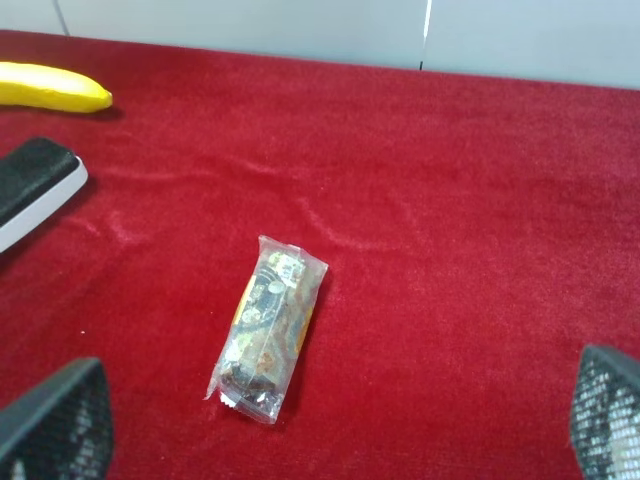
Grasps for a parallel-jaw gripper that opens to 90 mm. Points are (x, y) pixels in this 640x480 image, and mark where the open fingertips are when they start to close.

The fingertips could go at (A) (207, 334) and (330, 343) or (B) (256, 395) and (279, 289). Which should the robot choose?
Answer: A

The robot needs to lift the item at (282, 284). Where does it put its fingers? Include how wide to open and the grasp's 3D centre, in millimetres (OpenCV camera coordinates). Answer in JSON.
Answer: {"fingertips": [[229, 315], [321, 329]], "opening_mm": 67, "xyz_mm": [-34, 58, 433]}

